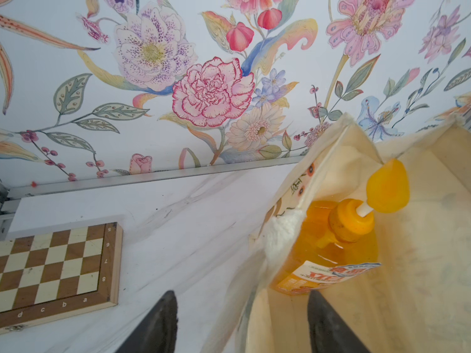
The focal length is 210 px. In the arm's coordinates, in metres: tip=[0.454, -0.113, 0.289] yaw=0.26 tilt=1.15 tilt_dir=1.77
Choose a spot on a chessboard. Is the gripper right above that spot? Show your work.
Chessboard: at (16, 284)
Where the gripper would land: (221, 344)
Offset right in the picture ≈ -0.294 m
Offset up in the picture ≈ 0.064 m
Picture right, in the arm's axes = (cos(yaw), sin(yaw)) = (cos(0.26), sin(0.26)) = (0.966, 0.257)
Picture up, in the arm's axes = (-sin(yaw), cos(yaw)) = (-0.257, 0.966)
Move = offset right × picture right + offset up × picture up = -0.294 × (0.966, 0.257) + 0.064 × (-0.257, 0.966) = (-0.300, -0.014) m
New position = tip + move = (0.454, -0.113) + (-0.300, -0.014) = (0.154, -0.127) m
Distance to move = √((-0.300)² + (-0.014)²) = 0.300 m
Lined up (within 0.02 m)? 0.300 ≥ 0.02, so no
